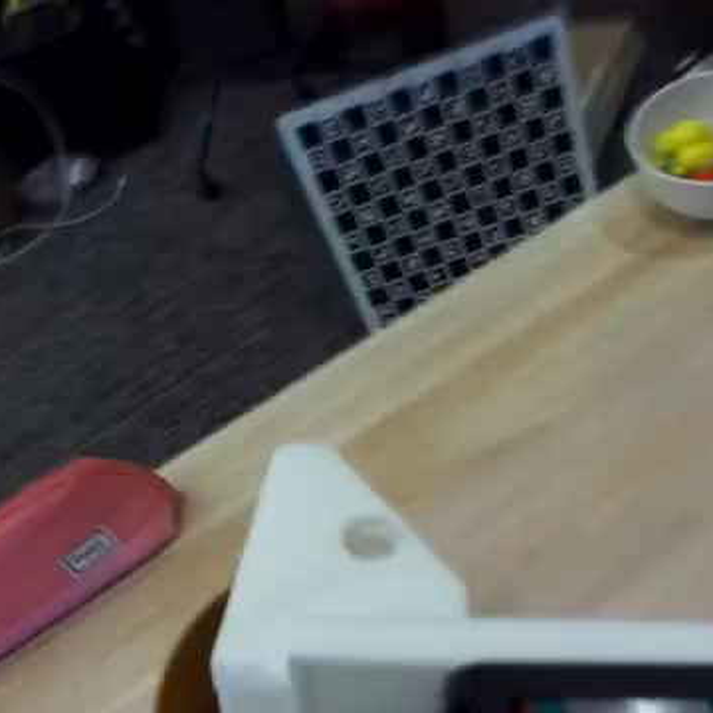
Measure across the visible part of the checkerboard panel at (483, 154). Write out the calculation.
Real size ≈ 65.0 cm
Opposite edges: (320, 227), (580, 111)
Size in the image = √((580 - 320)² + (227 - 111)²) = 285 px
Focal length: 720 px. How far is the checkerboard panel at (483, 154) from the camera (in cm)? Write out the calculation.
Distance = focal length · real size / size in the image = 720 · 65.0 / 285 = 164.2 cm
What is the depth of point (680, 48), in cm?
226.3
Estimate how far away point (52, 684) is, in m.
0.53
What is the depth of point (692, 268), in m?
0.61
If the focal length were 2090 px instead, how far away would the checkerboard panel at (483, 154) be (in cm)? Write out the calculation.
Distance = focal length · real size / size in the image = 2090 · 65.0 / 285 = 476.7 cm
